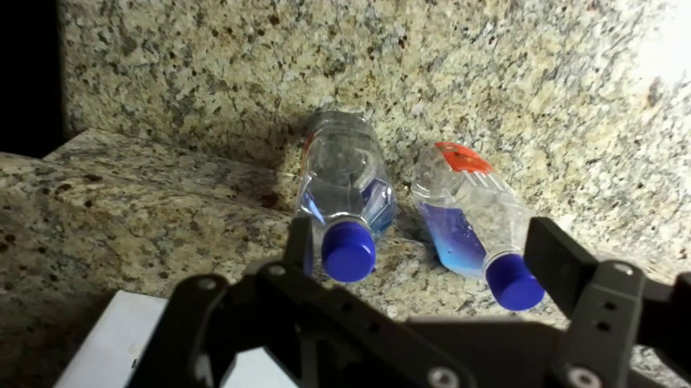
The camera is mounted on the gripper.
Prompt: How far is the blue cap at pixel <349, 244> from where the picture was taken (centimeters)? A rough figure will do.
Response: 21 centimeters

Prompt: open gripper how much for the blue cap at pixel <349, 244> (centimeters)? A rough figure will do.
Response: 3 centimeters

